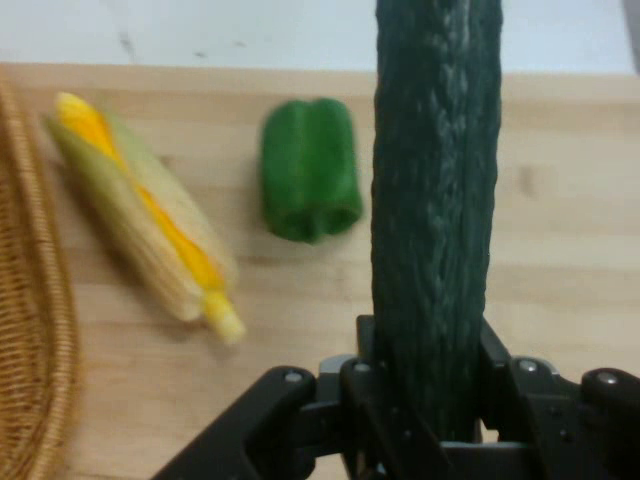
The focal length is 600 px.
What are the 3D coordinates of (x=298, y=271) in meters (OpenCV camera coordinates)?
(-0.015, 0.022, 0.406)

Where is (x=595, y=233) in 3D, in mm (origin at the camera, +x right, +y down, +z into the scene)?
(182, -4, 405)

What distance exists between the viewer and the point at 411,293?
0.14m

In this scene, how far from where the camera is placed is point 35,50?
0.46 m

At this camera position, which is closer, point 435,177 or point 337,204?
point 435,177

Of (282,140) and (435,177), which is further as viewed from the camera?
(282,140)

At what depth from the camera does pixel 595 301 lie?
0.39 m

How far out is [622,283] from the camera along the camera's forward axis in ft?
1.29

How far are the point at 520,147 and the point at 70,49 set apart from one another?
33.7 centimetres

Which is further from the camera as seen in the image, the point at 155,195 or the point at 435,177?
the point at 155,195

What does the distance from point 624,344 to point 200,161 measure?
30.5cm

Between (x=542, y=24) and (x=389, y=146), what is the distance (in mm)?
364

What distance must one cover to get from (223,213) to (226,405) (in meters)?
0.13

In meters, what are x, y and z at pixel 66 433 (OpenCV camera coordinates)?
(-0.134, 0.102, 0.321)

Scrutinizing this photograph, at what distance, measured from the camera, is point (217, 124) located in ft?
1.43

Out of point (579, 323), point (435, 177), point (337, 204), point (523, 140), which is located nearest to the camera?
point (435, 177)

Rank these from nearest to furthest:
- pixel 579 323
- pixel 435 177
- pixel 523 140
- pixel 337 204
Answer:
pixel 435 177
pixel 337 204
pixel 579 323
pixel 523 140

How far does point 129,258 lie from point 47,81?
166 millimetres

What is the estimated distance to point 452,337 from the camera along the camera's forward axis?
5.74 inches

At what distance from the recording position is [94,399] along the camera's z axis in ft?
1.28

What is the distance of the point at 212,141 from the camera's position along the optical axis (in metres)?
0.43

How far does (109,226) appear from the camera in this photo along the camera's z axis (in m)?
0.38

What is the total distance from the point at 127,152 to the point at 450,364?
297mm
